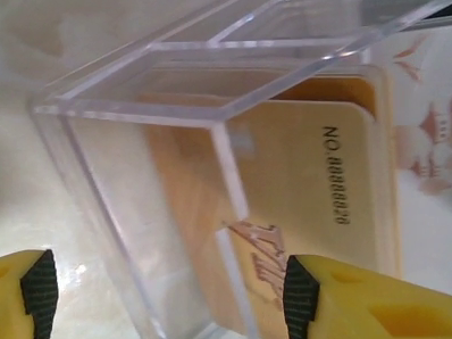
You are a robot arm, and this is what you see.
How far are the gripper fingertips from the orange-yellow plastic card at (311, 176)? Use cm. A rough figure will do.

4

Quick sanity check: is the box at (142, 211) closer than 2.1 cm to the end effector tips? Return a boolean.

false

